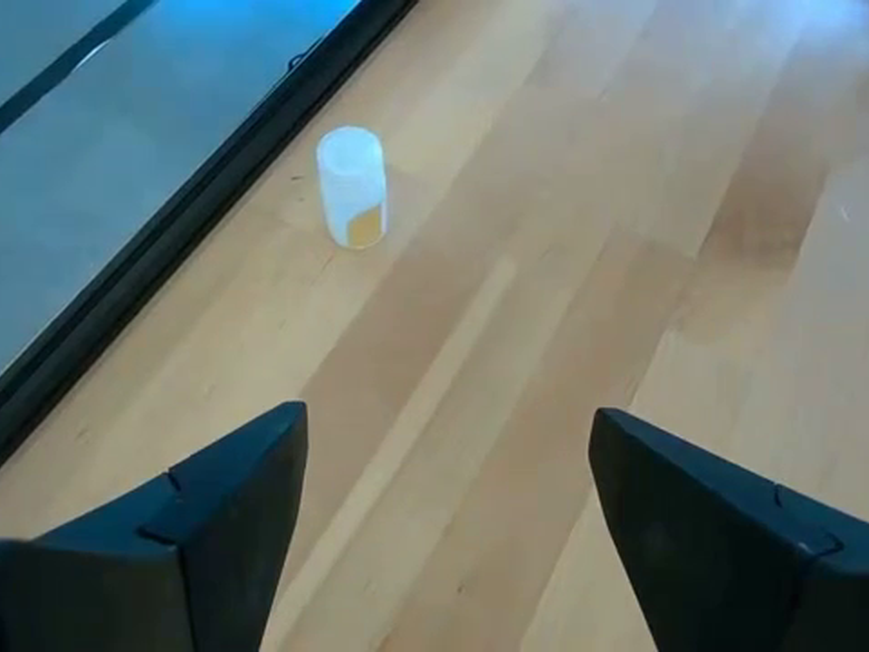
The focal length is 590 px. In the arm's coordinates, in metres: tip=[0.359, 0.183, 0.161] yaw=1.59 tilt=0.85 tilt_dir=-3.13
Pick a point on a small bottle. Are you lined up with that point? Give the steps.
Small bottle: pixel (352, 187)
Where the gripper would land if lowered straight down: (420, 560)
Offset right in the picture ≈ -0.033 m
Offset up in the picture ≈ 0.160 m
Picture right, in the arm's axes = (cos(yaw), sin(yaw)) = (cos(1.59), sin(1.59)) = (-0.019, 1.000)
Picture up, in the arm's axes = (-sin(yaw), cos(yaw)) = (-1.000, -0.019)
Move = offset right × picture right + offset up × picture up = -0.033 × (-0.019, 1.000) + 0.160 × (-1.000, -0.019) = (-0.159, -0.036) m
New position = tip + move = (0.359, 0.183) + (-0.159, -0.036) = (0.200, 0.147) m
Distance to move = √((-0.159)² + (-0.036)²) = 0.163 m
Lined up (within 0.02 m)? 0.163 ≥ 0.02, so no
